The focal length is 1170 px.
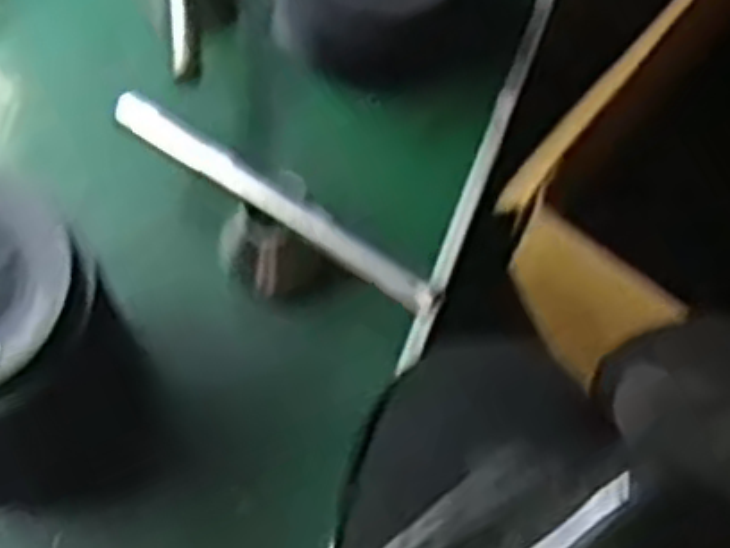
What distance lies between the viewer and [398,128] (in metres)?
0.74

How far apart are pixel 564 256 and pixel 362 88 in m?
0.17

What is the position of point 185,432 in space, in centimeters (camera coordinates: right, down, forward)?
(-9.6, 8.5, 62.8)

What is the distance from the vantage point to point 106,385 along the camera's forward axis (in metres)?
0.62

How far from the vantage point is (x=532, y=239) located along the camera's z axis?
2.227 ft

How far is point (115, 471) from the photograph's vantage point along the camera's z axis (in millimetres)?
622

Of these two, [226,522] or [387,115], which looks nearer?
[226,522]

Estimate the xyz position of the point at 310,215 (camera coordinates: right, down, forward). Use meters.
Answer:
(-0.029, -0.031, 0.617)

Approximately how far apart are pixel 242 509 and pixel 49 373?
0.492 feet

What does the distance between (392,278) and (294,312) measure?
85mm

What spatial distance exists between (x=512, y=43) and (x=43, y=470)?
0.39 m

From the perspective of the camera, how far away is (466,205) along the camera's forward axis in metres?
0.68

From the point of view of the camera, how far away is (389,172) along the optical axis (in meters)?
0.72

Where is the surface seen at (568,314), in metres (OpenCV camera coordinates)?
(0.117, 0.023, 0.682)

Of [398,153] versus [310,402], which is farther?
[398,153]

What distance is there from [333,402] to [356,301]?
0.06 metres

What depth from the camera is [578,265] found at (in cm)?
67.0

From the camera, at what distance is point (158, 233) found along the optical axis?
645 millimetres

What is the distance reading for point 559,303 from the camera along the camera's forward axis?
683 mm

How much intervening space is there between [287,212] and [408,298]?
0.261 ft

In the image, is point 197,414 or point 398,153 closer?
point 197,414
